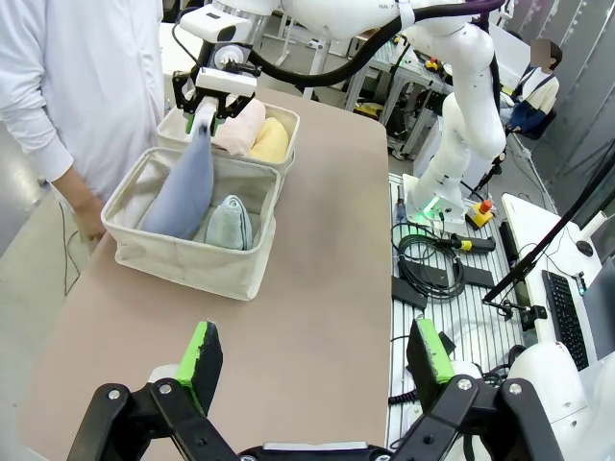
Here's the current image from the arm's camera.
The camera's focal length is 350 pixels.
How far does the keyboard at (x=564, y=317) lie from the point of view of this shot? Roughly 85.3 centimetres.
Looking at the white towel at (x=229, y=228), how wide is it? Roughly 6.2 centimetres.
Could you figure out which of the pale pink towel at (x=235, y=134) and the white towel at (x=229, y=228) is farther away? The pale pink towel.
